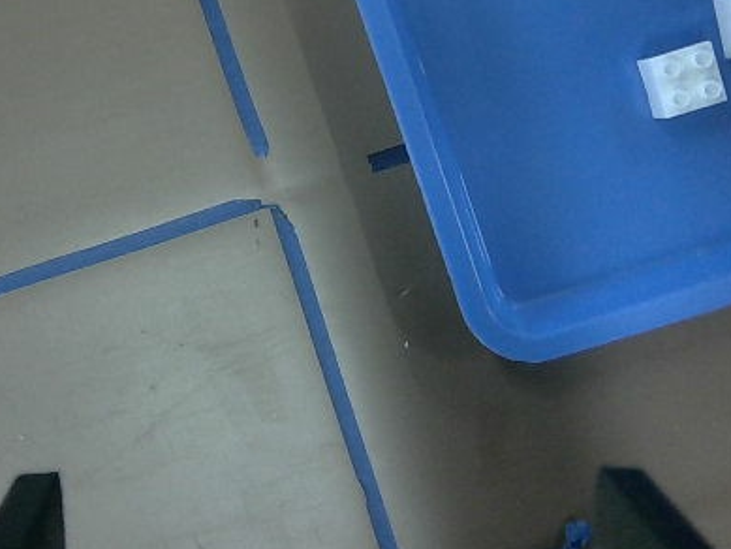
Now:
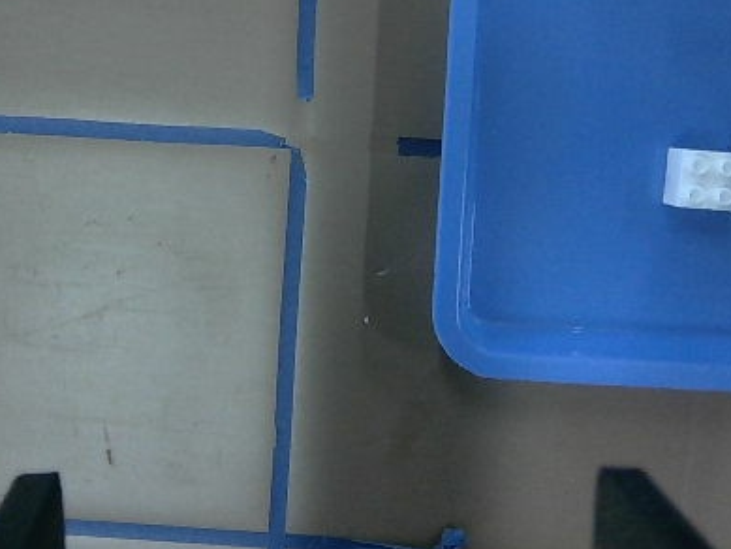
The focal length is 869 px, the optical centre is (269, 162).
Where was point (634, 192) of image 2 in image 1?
[620, 118]
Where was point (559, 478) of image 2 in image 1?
[663, 431]
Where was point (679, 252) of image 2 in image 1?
[692, 161]
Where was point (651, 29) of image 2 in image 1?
out of view
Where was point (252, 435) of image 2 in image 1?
[341, 497]
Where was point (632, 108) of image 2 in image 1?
[584, 37]
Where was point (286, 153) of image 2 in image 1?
[266, 212]
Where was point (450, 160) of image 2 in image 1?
[418, 162]
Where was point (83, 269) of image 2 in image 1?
[118, 396]
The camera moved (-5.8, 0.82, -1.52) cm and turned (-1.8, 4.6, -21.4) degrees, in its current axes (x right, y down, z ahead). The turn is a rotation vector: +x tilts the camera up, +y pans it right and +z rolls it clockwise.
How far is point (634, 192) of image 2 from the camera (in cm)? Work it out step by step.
In image 1: (620, 118)
Lens distortion: small
Without the rotation = (620, 118) rotated by (1.8, -4.6, 21.4) degrees = (540, 208)
Parallax in x = 540 − 634 = -94 px
Pixels from centre = 540 − 269 = 271 px
Depth = (focal length × move right − pixels from centre × move ahead) / parallax = (869 × (-5.8) − 271 × (-1.52)) / (-94) = (-5040.2 − (-411.92)) / (-94) = -4628.28 / (-94) = 49.2 cm
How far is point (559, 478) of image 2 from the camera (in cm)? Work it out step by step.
In image 1: (663, 431)
Lens distortion: small
Without the rotation = (663, 431) rotated by (1.8, -4.6, 21.4) degrees = (465, 503)
Parallax in x = 465 − 559 = -94 px
Pixels from centre = 465 − 269 = 196 px
Depth = (focal length × move right − pixels from centre × move ahead) / parallax = (869 × (-5.8) − 196 × (-1.52)) / (-94) = (-5040.2 − (-297.92)) / (-94) = -4742.28 / (-94) = 50.4 cm
